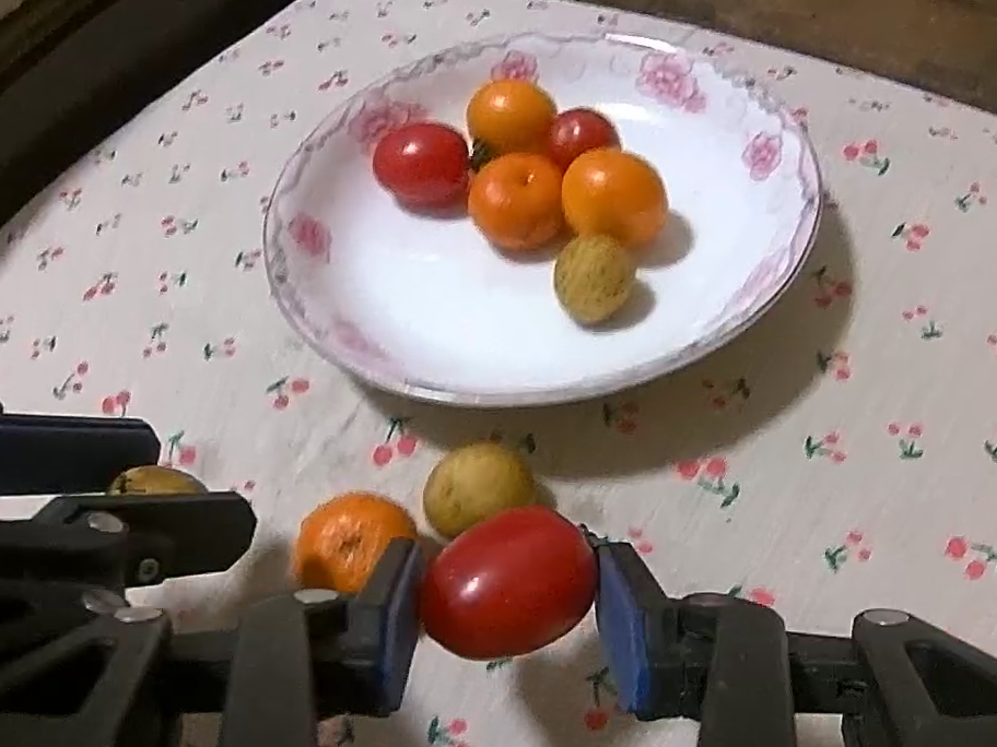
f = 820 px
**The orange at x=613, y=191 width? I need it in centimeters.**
About 3.5cm.

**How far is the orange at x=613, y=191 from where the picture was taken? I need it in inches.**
About 10.0in.

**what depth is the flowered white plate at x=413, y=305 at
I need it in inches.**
About 10.8in.

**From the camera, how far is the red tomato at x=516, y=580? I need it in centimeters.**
About 13.5cm.

